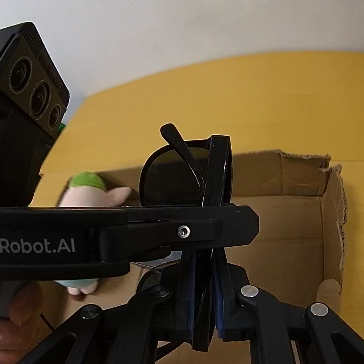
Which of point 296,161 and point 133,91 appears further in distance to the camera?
point 133,91

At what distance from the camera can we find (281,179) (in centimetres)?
27.2

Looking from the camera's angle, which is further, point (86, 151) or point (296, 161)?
point (86, 151)

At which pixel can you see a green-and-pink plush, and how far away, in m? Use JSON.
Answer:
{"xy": [91, 191], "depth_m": 0.332}

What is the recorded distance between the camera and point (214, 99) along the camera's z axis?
1.579 ft

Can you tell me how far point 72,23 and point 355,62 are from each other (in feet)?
2.745

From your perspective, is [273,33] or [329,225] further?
[273,33]

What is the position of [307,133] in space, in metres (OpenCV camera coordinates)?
(0.211, -0.083, 0.337)

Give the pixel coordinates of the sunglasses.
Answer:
(180,172)

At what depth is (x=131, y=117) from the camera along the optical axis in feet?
1.895

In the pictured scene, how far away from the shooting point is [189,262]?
3.65 inches

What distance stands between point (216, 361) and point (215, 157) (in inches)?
9.67

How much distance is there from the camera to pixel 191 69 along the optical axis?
1.993 feet

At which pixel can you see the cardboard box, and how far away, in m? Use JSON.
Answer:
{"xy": [295, 227], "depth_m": 0.260}

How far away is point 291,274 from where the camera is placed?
23.3cm

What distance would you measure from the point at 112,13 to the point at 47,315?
2.511ft

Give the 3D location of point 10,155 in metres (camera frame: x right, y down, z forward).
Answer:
(-0.084, -0.013, 0.086)

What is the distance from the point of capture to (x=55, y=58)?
0.687m

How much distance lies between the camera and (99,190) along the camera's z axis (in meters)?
0.342

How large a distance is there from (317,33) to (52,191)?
0.827 metres
